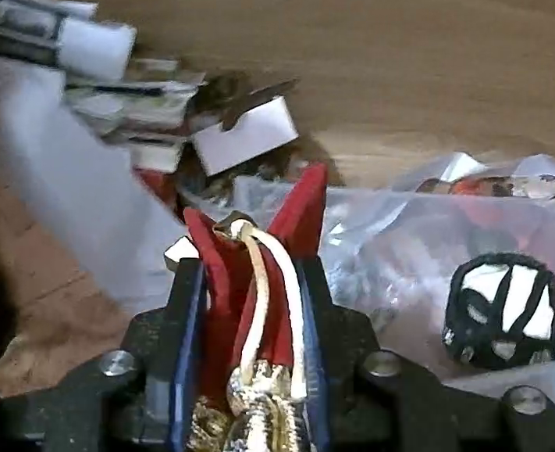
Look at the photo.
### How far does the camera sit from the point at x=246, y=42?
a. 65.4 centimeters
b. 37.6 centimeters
b. 37.6 centimeters

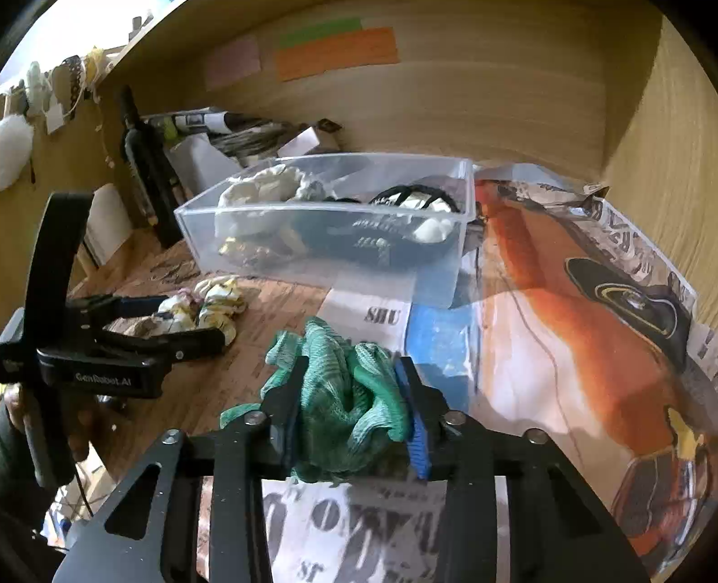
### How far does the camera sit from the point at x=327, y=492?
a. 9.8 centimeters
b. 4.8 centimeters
a. 9.8 centimeters

